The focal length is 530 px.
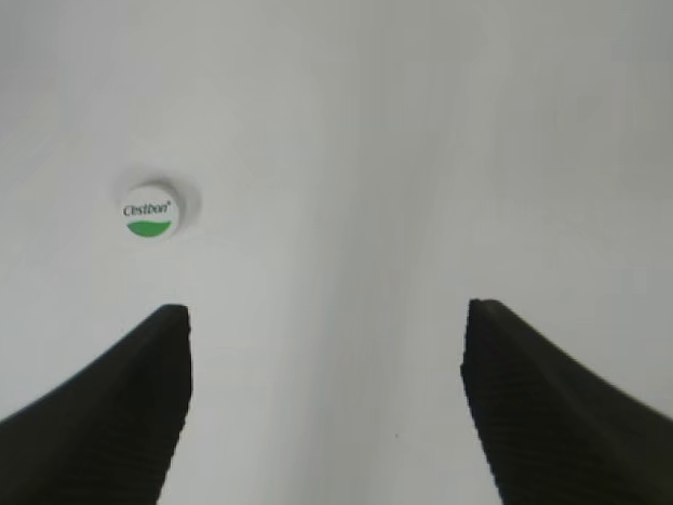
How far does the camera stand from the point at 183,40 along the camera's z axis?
0.854ft

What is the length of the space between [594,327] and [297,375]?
0.175 meters

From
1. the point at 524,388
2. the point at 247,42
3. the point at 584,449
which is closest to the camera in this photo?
the point at 584,449

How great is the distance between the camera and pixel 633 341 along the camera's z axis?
31.8cm

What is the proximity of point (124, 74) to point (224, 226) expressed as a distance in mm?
89

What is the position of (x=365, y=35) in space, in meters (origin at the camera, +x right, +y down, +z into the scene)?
(0.015, -0.111, 0.269)

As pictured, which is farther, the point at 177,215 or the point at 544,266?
the point at 544,266

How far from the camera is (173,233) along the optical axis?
270mm

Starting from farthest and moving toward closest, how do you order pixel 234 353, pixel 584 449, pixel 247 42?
pixel 234 353 → pixel 247 42 → pixel 584 449

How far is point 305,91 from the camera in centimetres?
27.1

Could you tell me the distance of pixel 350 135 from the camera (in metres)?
0.278

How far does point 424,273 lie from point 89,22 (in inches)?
8.37

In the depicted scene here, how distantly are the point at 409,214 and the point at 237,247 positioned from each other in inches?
3.75

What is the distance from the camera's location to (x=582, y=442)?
72 millimetres

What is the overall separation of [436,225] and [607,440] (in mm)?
227

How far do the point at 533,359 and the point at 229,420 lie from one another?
243mm

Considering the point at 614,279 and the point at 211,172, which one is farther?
the point at 614,279

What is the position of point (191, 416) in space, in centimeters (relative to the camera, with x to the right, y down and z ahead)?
(-8.0, 9.1, 30.0)

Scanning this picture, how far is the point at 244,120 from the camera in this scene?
27.1 centimetres

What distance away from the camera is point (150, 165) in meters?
0.271

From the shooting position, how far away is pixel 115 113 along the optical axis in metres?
0.264

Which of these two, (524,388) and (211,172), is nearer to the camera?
(524,388)

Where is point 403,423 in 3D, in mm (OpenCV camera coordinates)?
(39, 99, 314)
